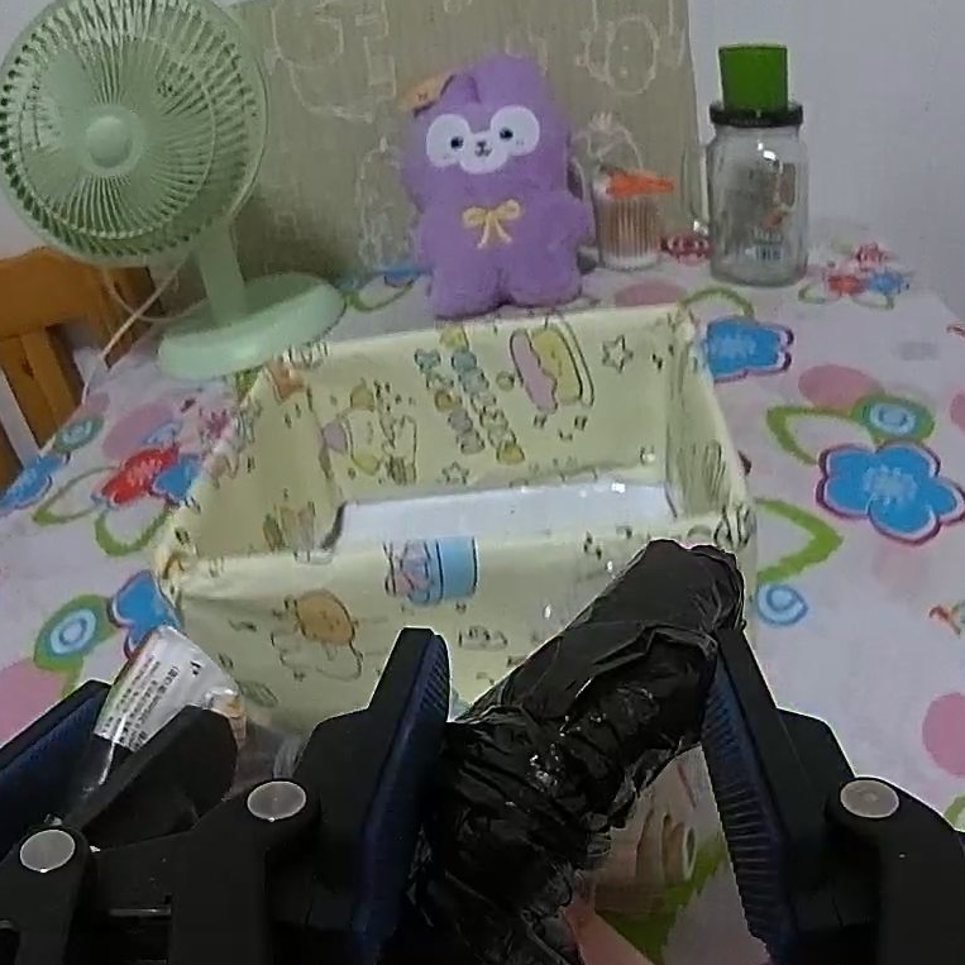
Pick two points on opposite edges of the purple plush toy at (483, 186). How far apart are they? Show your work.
True size ≈ 12.4 cm
Endpoints: (412, 197), (567, 174)
Apparent size = √((567 − 412)² + (197 − 174)²) = 157 px
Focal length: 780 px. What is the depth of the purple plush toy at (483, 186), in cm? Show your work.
Depth = focal length × true size / apparent size = 780 × 12.4 / 157 = 61.6 cm
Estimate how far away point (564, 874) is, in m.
0.088
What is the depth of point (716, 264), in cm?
60.5
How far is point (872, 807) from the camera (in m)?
0.073
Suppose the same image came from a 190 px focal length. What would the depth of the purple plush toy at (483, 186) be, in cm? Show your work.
Depth = focal length × true size / apparent size = 190 × 12.4 / 157 = 15.0 cm
